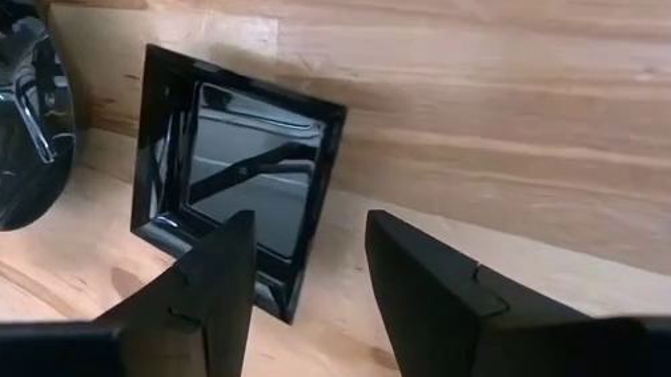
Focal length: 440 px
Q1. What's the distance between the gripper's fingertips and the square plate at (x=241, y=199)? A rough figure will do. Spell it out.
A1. one inch

